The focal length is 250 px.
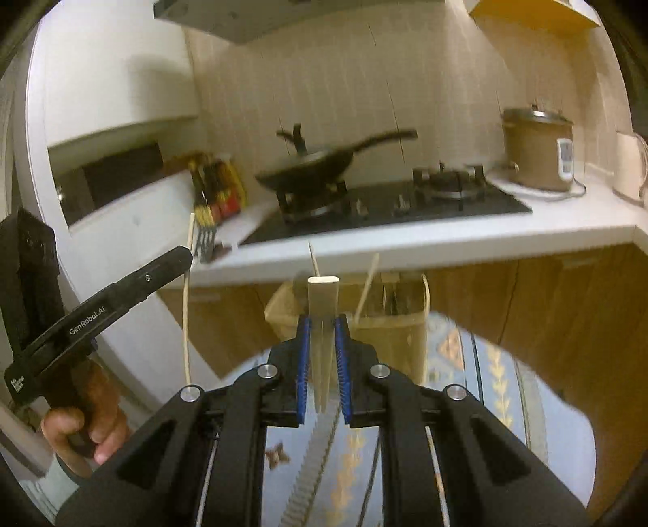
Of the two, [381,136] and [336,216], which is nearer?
[381,136]

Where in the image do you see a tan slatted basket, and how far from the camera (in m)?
(389, 328), 0.230 m

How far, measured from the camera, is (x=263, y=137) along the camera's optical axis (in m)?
0.927

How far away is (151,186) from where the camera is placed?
0.674 meters

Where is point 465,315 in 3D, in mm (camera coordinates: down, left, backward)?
(117, -320, -485)

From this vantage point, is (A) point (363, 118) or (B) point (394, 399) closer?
(B) point (394, 399)

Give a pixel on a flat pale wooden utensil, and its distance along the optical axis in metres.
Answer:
[323,294], 0.115 metres

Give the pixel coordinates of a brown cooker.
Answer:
(537, 150)

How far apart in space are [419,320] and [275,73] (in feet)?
3.366

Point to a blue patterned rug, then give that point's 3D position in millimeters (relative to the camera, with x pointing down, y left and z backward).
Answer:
(494, 381), at (158, -231, -249)

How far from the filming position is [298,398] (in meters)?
0.068

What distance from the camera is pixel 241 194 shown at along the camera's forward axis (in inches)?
40.77

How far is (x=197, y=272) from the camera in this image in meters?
0.569

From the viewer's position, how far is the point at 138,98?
56.1 cm

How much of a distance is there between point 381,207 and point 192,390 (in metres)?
0.595

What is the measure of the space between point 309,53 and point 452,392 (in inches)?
42.14

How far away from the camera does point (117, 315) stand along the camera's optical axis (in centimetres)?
9.5

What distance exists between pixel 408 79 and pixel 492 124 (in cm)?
37.3

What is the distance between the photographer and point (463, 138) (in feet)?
2.490

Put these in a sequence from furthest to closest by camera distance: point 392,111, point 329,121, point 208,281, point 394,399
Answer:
1. point 329,121
2. point 392,111
3. point 208,281
4. point 394,399

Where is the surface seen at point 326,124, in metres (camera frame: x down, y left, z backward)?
(-0.537, -0.014, -0.857)
